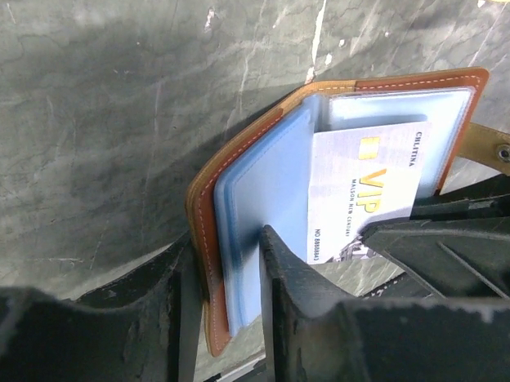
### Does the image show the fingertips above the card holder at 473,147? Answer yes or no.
No.

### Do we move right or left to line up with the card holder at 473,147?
Right.

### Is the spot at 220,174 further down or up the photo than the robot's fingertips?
Up.

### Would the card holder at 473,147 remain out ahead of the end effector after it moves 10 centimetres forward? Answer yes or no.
No.

